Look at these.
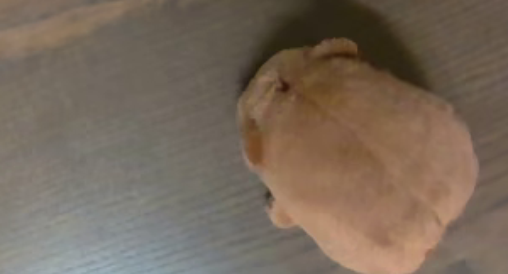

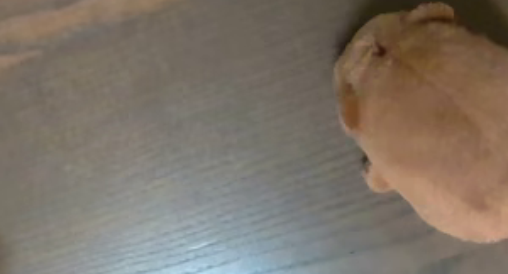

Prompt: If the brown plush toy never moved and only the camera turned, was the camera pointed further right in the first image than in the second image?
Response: yes

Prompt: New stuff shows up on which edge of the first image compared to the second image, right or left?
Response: right

